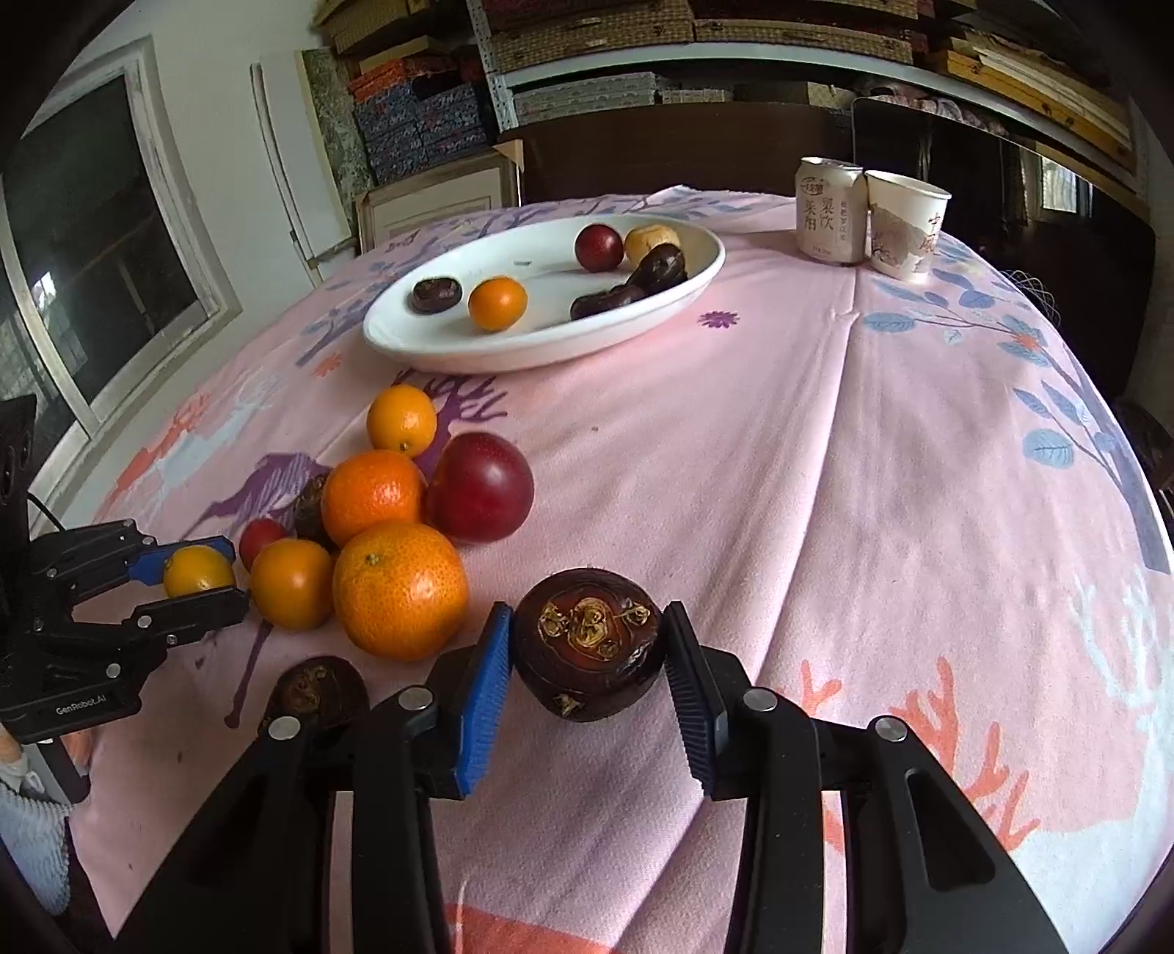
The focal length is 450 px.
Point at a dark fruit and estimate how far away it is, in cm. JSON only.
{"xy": [478, 498], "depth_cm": 14.6}
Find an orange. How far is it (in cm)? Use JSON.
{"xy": [401, 588], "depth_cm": 12.1}
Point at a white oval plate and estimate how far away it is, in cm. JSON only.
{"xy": [536, 253], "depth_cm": 36.8}
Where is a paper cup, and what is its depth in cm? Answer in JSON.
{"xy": [907, 207], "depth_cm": 21.9}
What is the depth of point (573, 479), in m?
0.185
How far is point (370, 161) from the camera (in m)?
1.144
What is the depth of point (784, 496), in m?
0.158
